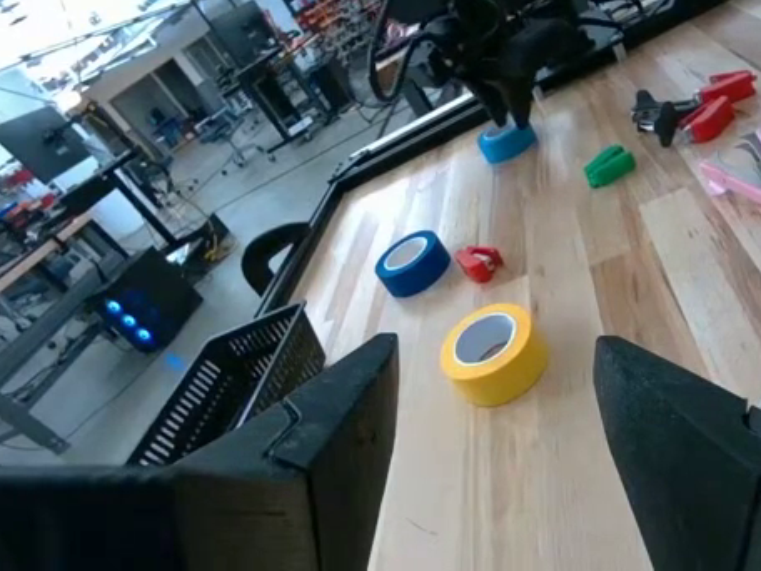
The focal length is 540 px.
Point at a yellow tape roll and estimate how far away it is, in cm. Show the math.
Location: (493, 356)
Opposite edges: (451, 378), (536, 332)
Apparent span = sqrt((536 - 451)^2 + (378 - 332)^2) = 97 px
True span: about 5.5 cm
Distance = focal length * true span / apparent span = 540 * 5.5 / 97 = 30.6 cm
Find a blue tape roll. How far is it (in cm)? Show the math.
Location: (414, 261)
Opposite edges: (384, 283), (441, 245)
Apparent span = sqrt((441 - 384)^2 + (283 - 245)^2) = 69 px
True span: about 5.8 cm
Distance = focal length * true span / apparent span = 540 * 5.8 / 69 = 45.4 cm
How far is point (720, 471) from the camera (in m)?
0.066
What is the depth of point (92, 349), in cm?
382.8
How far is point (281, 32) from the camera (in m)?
4.600
